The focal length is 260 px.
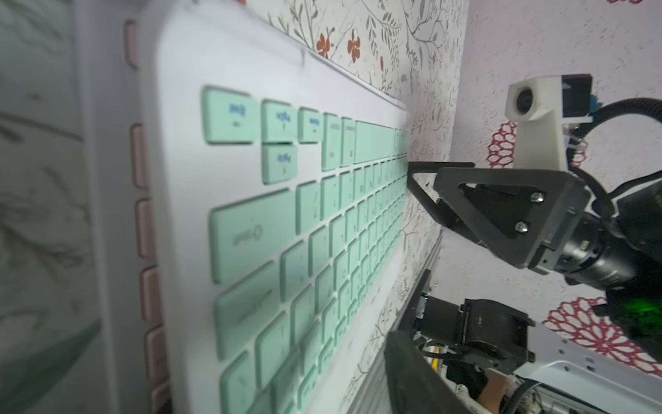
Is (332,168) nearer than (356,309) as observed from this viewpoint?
Yes

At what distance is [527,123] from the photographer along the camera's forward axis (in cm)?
23.0

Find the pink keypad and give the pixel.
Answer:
(145, 227)

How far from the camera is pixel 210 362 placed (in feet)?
0.228

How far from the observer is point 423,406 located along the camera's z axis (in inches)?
2.79

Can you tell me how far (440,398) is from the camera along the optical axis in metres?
0.066

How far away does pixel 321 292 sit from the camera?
0.405ft

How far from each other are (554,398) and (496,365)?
0.250ft

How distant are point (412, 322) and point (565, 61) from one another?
58.0 centimetres

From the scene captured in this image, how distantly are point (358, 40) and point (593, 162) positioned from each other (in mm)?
656

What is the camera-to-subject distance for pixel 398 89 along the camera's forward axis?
0.679 feet

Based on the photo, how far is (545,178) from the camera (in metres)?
0.177

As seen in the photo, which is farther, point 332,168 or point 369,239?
point 369,239

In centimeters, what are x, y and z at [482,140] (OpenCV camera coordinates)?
(36.4, -15.1, 64.4)

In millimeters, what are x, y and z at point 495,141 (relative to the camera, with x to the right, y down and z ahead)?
(386, -146, 631)

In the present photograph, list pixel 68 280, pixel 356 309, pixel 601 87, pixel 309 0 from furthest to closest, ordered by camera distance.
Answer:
pixel 601 87 → pixel 356 309 → pixel 309 0 → pixel 68 280

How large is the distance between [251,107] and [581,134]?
0.261 metres

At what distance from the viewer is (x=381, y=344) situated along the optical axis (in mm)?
300
